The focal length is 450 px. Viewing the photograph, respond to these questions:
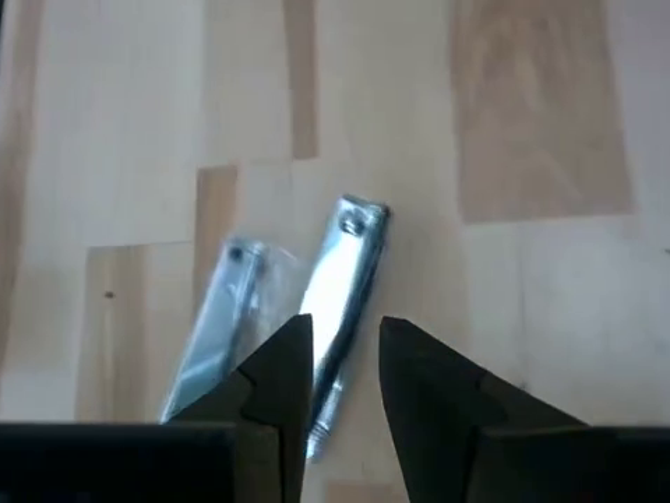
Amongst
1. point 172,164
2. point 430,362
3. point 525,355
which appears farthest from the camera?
point 172,164

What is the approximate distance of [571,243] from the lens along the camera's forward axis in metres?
0.13

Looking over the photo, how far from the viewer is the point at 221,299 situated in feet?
0.46

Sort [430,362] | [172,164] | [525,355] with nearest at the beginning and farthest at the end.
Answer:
[430,362]
[525,355]
[172,164]

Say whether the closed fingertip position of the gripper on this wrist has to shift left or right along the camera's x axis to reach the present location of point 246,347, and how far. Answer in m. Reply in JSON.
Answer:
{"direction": "left", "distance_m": 0.031}

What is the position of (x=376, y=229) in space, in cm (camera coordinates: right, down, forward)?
(1.2, -0.6, 13.6)

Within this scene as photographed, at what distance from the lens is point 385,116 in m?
0.15

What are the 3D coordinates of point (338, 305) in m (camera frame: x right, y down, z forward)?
(0.001, 0.016, 0.133)

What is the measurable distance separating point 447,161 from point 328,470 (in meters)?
0.10

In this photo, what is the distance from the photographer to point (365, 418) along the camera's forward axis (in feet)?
0.43

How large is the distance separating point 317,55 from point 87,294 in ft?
0.39

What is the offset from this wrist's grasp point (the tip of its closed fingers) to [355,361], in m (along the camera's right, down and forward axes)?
(0.003, 0.013, 0.026)

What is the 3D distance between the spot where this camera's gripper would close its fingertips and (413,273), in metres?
0.04

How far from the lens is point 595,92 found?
138mm

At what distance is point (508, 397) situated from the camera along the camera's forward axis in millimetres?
67

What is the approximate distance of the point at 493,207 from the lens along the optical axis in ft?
0.45

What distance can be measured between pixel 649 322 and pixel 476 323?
0.04m

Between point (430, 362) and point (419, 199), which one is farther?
point (419, 199)

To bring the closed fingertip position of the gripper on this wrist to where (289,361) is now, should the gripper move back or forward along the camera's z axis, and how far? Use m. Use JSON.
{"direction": "back", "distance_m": 0.032}

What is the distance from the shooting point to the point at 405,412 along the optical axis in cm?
8.6

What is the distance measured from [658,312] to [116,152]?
0.18m

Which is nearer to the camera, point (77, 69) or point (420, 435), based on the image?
point (420, 435)

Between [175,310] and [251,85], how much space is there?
83mm

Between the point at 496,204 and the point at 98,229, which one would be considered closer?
the point at 496,204

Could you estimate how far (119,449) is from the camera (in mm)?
34

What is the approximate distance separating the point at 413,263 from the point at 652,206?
6.6cm

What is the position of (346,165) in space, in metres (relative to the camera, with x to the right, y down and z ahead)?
(0.004, -0.028, 0.148)
